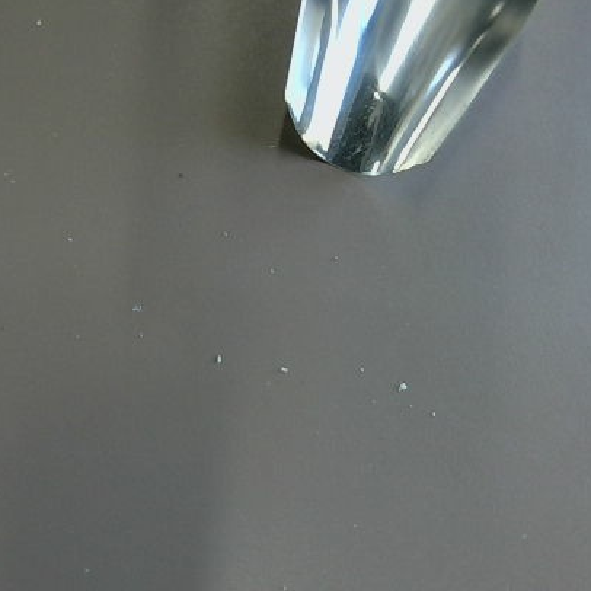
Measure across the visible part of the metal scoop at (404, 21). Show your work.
True span ≈ 8.9 cm
Opposite edges: (303, 1), (509, 42)
Apparent span = √((509 - 303)² + (42 - 1)²) = 210 px
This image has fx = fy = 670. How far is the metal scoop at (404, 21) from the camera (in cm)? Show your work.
Distance from the camera = focal length · true span / apparent span = 670 · 8.9 / 210 = 28.4 cm
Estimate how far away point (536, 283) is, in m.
0.30
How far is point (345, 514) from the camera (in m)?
0.29
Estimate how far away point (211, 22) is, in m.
0.31
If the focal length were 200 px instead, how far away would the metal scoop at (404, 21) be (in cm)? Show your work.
Distance from the camera = focal length · true span / apparent span = 200 · 8.9 / 210 = 8.5 cm
